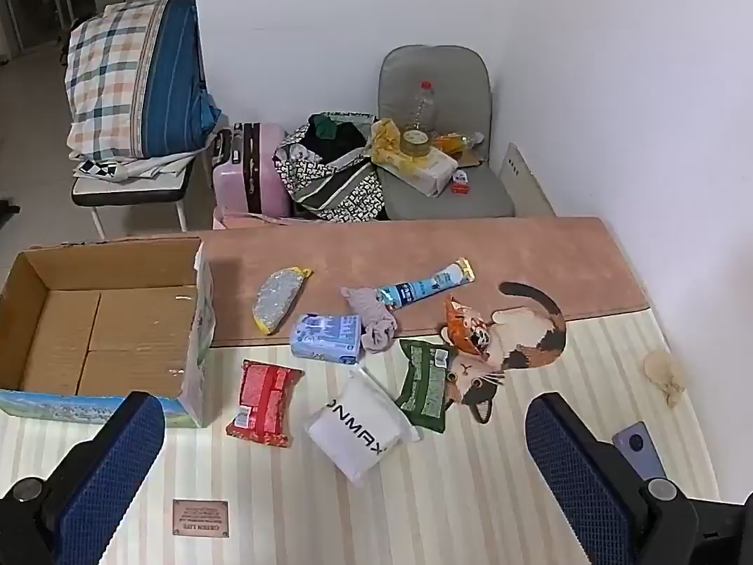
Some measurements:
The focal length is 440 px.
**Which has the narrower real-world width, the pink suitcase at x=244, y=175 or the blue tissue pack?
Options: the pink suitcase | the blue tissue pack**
the blue tissue pack

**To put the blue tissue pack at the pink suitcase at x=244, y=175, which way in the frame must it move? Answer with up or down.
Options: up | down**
up

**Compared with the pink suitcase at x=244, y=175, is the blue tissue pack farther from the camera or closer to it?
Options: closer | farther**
closer

